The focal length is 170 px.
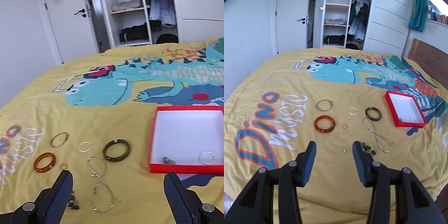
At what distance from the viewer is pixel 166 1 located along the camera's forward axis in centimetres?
130.8

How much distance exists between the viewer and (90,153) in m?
0.46

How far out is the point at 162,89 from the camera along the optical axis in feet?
2.15

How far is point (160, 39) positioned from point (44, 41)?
167.8 centimetres

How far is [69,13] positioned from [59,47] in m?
0.65

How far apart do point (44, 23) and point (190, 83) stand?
244.8 cm

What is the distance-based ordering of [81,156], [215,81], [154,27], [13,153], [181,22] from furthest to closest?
1. [154,27]
2. [181,22]
3. [215,81]
4. [13,153]
5. [81,156]

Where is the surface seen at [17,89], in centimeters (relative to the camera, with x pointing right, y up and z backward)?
(-116.6, 30.7, -187.6)

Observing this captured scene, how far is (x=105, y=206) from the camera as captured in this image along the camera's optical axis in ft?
1.03

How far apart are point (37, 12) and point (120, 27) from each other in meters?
1.36

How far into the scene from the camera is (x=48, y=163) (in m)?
0.46

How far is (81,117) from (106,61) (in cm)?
64.4

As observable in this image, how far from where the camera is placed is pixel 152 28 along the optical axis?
5.192 feet

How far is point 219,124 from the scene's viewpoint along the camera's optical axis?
416 mm

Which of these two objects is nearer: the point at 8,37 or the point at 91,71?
the point at 91,71

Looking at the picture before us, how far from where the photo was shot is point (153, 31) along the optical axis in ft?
5.30

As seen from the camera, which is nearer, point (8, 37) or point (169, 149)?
point (169, 149)

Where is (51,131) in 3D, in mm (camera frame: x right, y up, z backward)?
(-227, -68, -603)

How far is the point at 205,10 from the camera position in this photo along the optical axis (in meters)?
1.20

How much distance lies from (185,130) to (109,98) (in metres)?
0.35

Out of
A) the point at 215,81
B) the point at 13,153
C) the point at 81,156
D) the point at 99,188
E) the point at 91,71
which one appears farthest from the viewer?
the point at 91,71

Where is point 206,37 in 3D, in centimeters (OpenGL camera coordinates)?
(88.7, 73.9, -134.2)

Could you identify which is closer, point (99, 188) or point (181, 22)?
point (99, 188)
